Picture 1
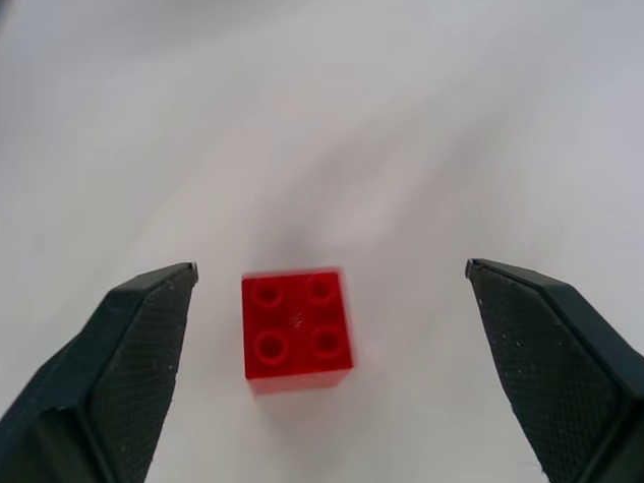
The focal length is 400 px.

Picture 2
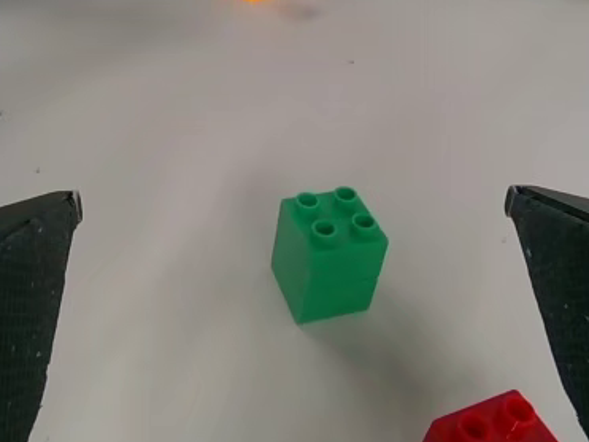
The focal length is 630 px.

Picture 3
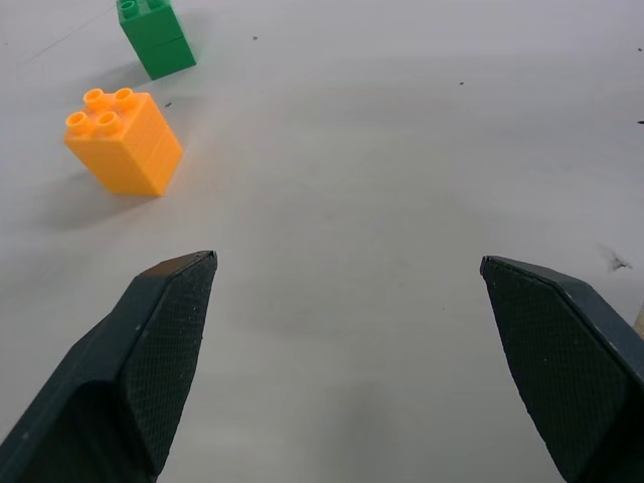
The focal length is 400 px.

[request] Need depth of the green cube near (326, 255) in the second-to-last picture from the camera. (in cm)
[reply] 22.1
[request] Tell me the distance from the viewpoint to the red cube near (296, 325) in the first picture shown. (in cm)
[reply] 12.1
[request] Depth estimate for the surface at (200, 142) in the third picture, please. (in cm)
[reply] 22.2
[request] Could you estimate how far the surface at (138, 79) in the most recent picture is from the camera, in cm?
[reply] 27.8
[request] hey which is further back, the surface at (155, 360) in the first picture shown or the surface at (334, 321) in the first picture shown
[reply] surface at (334, 321) in the first picture shown
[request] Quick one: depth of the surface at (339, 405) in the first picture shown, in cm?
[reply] 13.7
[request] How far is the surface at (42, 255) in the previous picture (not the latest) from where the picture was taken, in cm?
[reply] 8.8
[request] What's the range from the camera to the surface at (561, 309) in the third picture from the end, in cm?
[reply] 7.1
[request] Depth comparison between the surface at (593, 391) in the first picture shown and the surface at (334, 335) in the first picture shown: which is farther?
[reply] surface at (334, 335) in the first picture shown
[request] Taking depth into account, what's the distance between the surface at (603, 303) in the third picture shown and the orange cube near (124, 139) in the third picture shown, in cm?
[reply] 18.7
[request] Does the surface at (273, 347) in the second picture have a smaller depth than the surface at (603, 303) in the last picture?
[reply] no
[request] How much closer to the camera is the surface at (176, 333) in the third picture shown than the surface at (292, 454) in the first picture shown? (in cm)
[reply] 5.7
